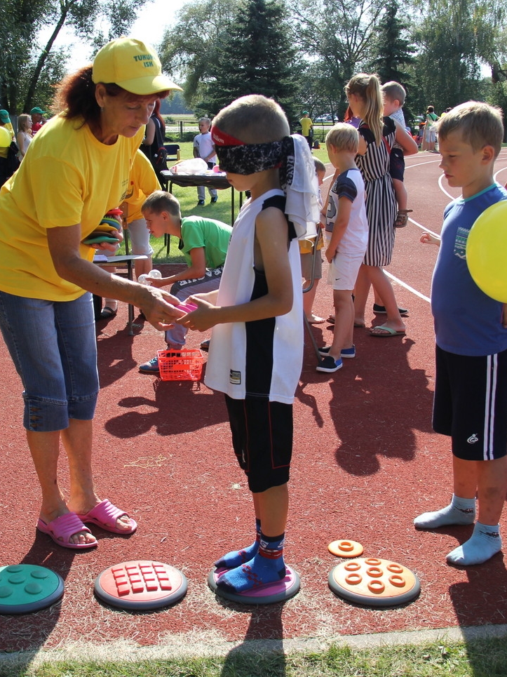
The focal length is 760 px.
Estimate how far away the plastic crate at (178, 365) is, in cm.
603.5
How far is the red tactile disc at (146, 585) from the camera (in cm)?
322.9
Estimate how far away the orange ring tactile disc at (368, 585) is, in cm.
324.6
